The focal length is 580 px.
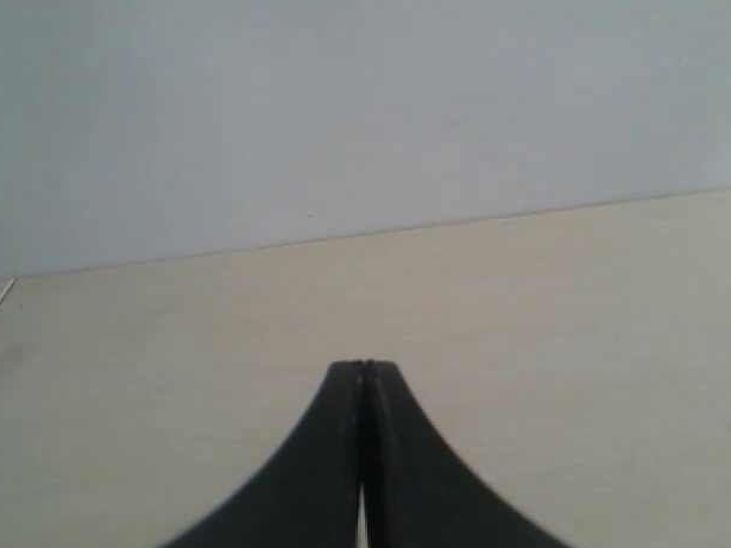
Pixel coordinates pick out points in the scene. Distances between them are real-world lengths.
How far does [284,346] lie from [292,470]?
0.474 metres

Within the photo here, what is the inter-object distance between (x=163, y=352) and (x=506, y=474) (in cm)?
32.9

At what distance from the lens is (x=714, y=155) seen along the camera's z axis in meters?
0.654

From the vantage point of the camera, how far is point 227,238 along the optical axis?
67.1cm

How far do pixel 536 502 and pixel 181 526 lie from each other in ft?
0.787

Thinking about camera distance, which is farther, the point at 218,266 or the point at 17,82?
the point at 218,266

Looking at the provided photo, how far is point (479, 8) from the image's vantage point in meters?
0.528

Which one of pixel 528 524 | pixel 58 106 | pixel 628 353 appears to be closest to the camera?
pixel 528 524

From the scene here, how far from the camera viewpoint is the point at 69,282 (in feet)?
2.213

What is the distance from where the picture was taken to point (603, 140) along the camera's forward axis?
0.631 metres

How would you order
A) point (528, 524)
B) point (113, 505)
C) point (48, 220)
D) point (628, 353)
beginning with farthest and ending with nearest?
point (48, 220) > point (628, 353) > point (113, 505) > point (528, 524)

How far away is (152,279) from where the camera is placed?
65.9 cm

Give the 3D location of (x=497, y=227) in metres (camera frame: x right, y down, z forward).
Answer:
(0.151, -0.053, 0.667)

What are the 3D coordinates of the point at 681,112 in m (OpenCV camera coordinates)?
(0.333, -0.171, 0.618)

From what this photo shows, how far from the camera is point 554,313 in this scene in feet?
1.768

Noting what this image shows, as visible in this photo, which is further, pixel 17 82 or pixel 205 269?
pixel 205 269

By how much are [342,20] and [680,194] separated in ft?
1.418

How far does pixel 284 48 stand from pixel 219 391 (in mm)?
314

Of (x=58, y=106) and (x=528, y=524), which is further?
(x=58, y=106)

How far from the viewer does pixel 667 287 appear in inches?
21.67

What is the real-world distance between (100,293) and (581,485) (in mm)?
516

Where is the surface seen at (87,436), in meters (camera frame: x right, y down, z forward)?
(-0.226, 0.132, 0.485)

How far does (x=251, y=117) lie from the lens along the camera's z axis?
1.891 ft
